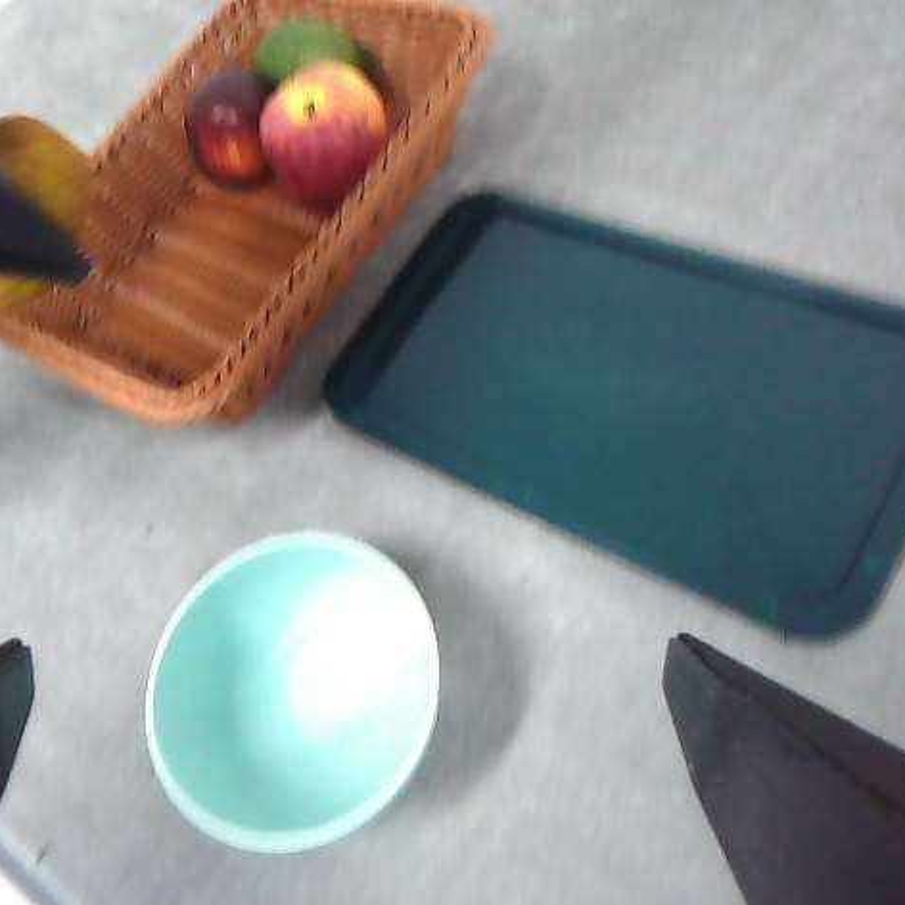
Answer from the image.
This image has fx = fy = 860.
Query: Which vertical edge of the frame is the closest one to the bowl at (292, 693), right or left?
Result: left
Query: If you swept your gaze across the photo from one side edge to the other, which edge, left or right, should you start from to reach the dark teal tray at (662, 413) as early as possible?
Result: right
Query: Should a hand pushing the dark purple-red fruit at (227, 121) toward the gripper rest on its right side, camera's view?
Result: no
